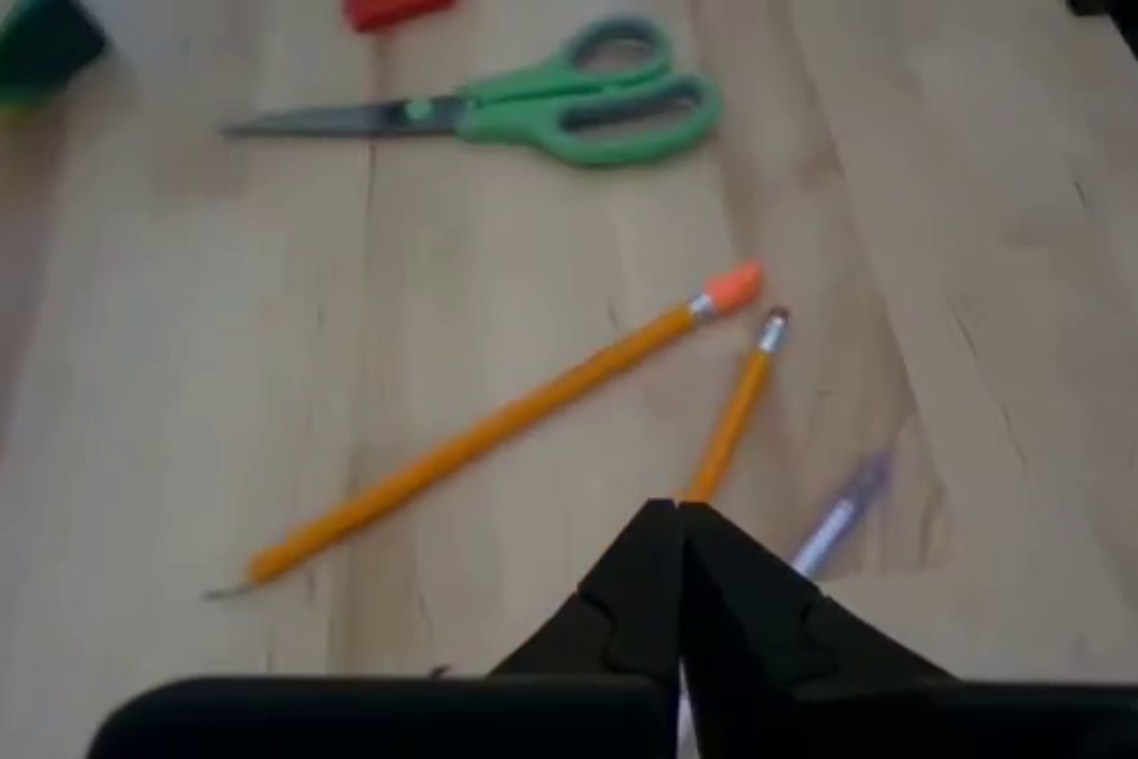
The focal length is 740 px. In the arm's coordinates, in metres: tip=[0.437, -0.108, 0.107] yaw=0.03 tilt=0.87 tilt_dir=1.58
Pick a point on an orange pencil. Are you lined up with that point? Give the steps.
Orange pencil: at (728, 294)
Going straight down, the gripper lands at: (646, 682)
Gap right in the image ≈ 0.029 m
Gap up in the image ≈ 0.125 m
Image right, in the arm's axes = (cos(yaw), sin(yaw)) = (cos(0.03), sin(0.03)) = (1.000, 0.030)
Image up, in the arm's axes = (-sin(yaw), cos(yaw)) = (-0.030, 1.000)
Move = gap right × image right + gap up × image up = 0.029 × (1.000, 0.030) + 0.125 × (-0.030, 1.000) = (0.025, 0.126) m
New position = tip + move = (0.437, -0.108) + (0.025, 0.126) = (0.462, 0.018) m
Distance to move = √(0.025² + 0.126²) = 0.128 m
Lined up (within 0.02 m)? 0.128 ≥ 0.02, so no
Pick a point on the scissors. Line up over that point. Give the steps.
Scissors: at (539, 105)
Going straight down, the gripper lands at: (646, 682)
Gap right in the image ≈ -0.040 m
Gap up in the image ≈ 0.210 m
Image right, in the arm's axes = (cos(yaw), sin(yaw)) = (cos(0.03), sin(0.03)) = (1.000, 0.030)
Image up, in the arm's axes = (-sin(yaw), cos(yaw)) = (-0.030, 1.000)
Move = gap right × image right + gap up × image up = -0.040 × (1.000, 0.030) + 0.210 × (-0.030, 1.000) = (-0.046, 0.209) m
New position = tip + move = (0.437, -0.108) + (-0.046, 0.209) = (0.391, 0.101) m
Distance to move = √((-0.046)² + 0.209²) = 0.214 m
Lined up to begin with (within 0.02 m)? 0.214 ≥ 0.02, so no
